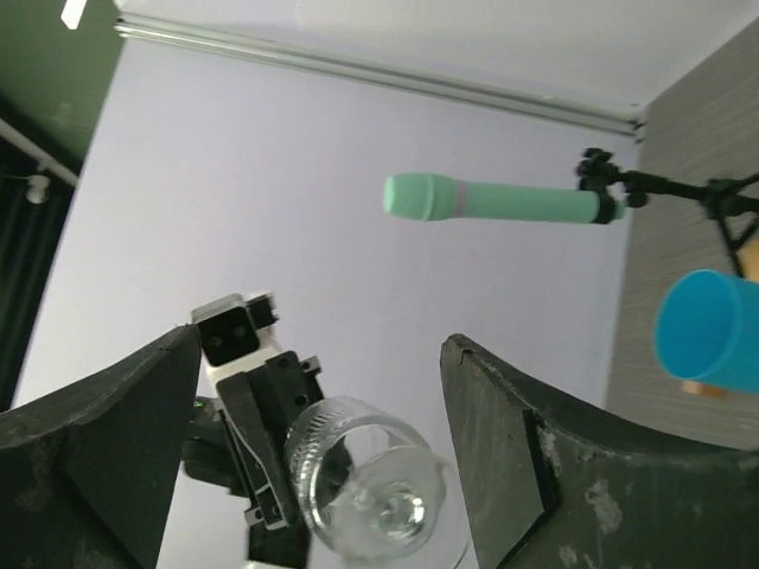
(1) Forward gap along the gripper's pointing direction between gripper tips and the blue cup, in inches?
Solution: 4.0
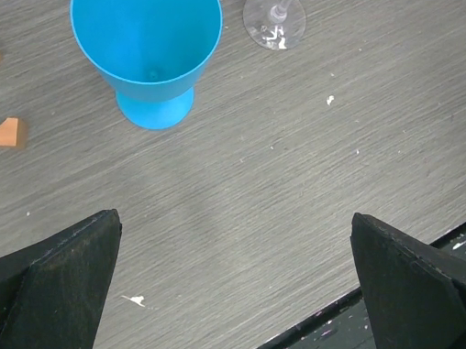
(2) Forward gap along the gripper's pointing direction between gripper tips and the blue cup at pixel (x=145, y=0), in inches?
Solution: 7.2
